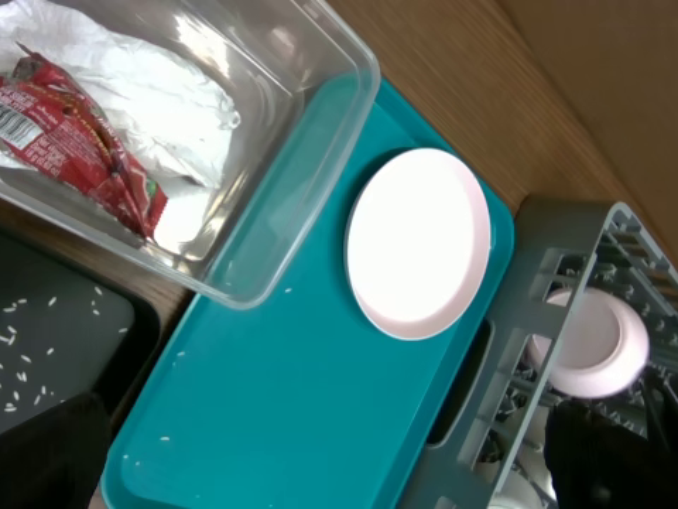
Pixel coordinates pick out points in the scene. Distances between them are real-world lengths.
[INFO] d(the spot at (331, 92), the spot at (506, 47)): 27.4 centimeters
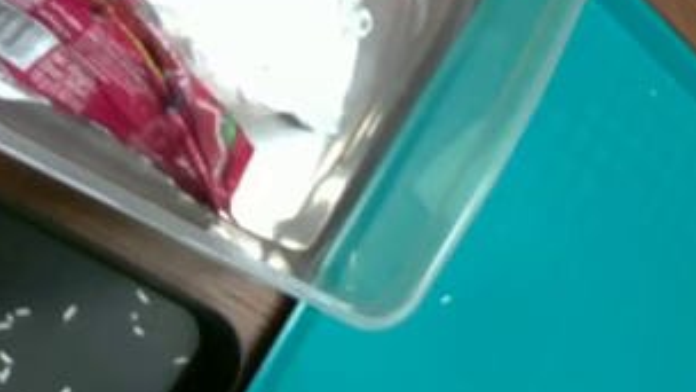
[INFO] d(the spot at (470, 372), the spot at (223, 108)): 19.2 centimeters
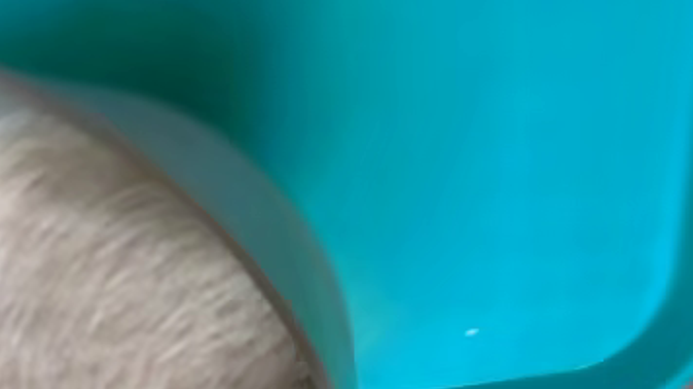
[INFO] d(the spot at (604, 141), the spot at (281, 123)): 9.0 centimeters
